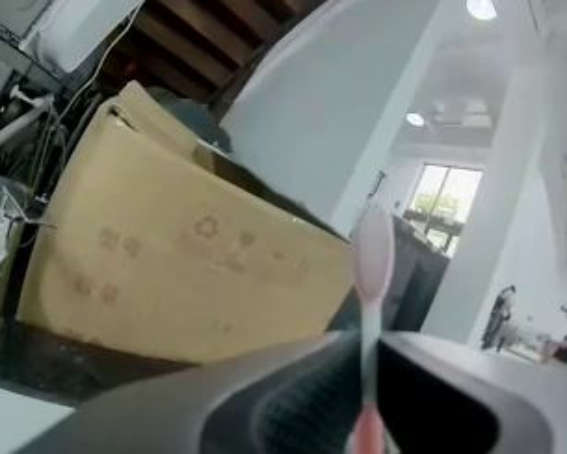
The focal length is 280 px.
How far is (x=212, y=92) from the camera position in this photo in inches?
92.46

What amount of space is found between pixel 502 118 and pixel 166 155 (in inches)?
72.18

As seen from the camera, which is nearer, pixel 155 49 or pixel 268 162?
pixel 268 162

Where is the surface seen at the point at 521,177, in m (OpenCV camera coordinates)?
(1.222, -0.236, 1.101)

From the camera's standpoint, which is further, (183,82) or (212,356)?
(183,82)

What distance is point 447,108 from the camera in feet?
7.949

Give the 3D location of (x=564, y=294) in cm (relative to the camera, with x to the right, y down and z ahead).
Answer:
(474.9, 139.7, 332.9)

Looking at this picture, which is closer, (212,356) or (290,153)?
(212,356)

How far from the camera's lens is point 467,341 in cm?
109.7

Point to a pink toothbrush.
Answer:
(369, 434)

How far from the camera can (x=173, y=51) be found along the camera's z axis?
6.408ft

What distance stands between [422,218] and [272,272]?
9.907ft

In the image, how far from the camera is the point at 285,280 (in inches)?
19.46

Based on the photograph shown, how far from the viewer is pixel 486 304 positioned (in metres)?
1.111

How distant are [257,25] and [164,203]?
6.079 ft

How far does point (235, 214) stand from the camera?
1.351 ft

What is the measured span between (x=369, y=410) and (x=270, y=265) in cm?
37.1

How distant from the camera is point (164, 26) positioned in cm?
184.1
